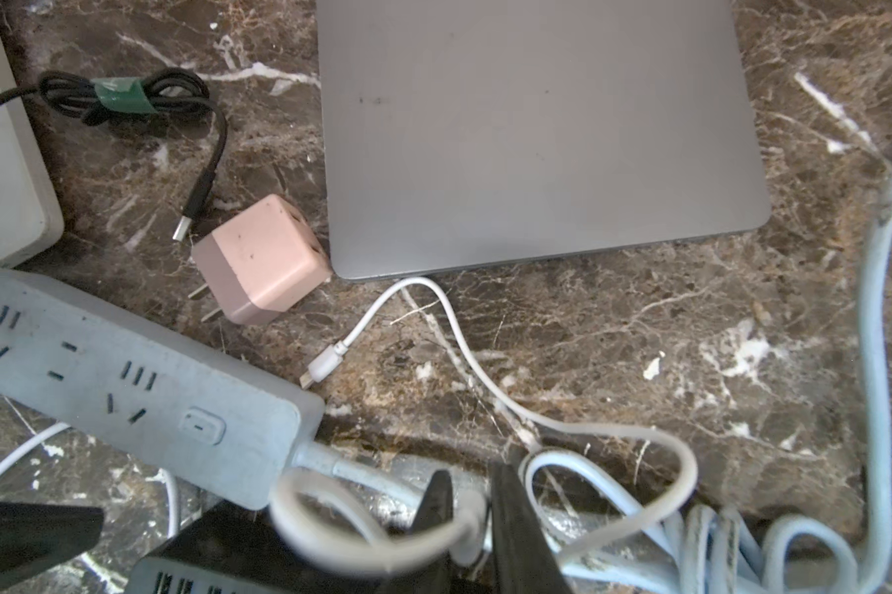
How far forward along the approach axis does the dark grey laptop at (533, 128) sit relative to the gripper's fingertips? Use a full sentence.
Moving straight along its axis, the tool tip reaches the level of the dark grey laptop at (533, 128) after 120 mm.
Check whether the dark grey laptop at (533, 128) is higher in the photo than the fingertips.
Yes.
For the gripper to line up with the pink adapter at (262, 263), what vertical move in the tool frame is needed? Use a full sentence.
In the end effector's frame, the pink adapter at (262, 263)'s up/down displacement from the approach line is 33 mm up.
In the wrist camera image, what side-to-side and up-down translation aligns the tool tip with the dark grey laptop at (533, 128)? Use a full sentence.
The gripper is lined up with the dark grey laptop at (533, 128) once it moves 28 mm right and 83 mm up.
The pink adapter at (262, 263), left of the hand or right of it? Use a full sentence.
The pink adapter at (262, 263) is positioned to the gripper's left.
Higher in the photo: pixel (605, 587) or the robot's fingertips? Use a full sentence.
In the photo, the robot's fingertips appear higher than pixel (605, 587).
